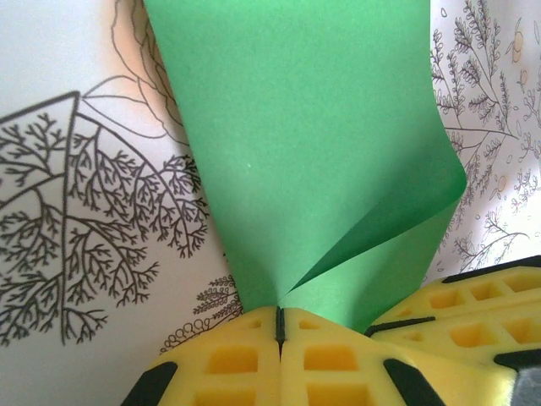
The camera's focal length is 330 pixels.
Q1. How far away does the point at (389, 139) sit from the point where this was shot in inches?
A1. 4.3 inches.

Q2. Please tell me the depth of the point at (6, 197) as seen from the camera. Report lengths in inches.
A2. 2.2 inches.

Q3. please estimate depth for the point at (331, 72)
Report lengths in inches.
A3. 3.5 inches.

